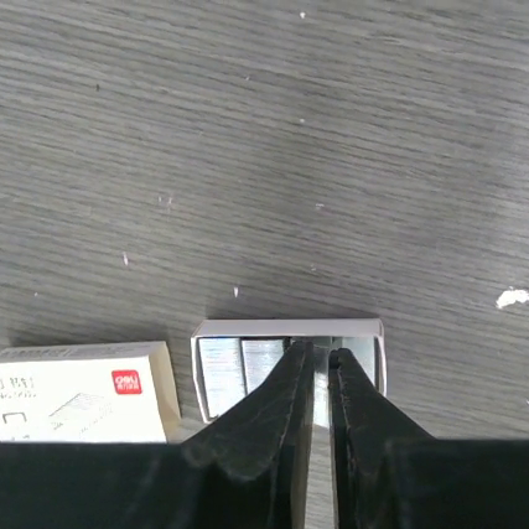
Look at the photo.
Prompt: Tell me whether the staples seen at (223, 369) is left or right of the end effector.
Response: left

